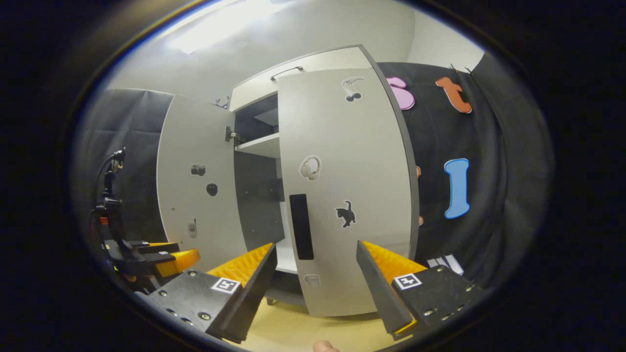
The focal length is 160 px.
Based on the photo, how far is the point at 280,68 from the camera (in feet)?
1.27

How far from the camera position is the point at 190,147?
0.29 m

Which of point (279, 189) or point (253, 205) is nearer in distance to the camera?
point (253, 205)

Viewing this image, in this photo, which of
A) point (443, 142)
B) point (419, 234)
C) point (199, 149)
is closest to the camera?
point (199, 149)

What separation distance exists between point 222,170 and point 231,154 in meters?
0.07

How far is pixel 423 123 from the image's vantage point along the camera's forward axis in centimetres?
53.5

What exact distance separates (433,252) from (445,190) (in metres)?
0.37

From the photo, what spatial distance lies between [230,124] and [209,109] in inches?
3.92

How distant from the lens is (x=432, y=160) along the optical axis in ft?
1.77

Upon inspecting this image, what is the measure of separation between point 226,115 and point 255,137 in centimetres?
16.3

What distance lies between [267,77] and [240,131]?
0.23m

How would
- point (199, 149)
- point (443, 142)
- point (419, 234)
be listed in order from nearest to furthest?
point (199, 149) → point (443, 142) → point (419, 234)

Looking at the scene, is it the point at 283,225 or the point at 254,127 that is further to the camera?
the point at 283,225

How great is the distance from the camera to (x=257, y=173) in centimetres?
56.2

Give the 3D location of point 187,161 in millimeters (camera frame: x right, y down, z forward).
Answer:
(-305, -49, 286)

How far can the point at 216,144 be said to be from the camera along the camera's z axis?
0.38m

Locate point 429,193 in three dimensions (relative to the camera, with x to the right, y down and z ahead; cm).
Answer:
(51.9, 7.4, 56.0)

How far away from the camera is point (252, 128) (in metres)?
0.53

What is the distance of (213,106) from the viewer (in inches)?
13.69

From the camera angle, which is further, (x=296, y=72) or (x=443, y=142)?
(x=443, y=142)

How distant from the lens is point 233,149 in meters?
0.44

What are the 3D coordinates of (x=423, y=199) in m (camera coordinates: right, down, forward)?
(0.495, 0.101, 0.575)

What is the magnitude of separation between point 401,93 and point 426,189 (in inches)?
20.74
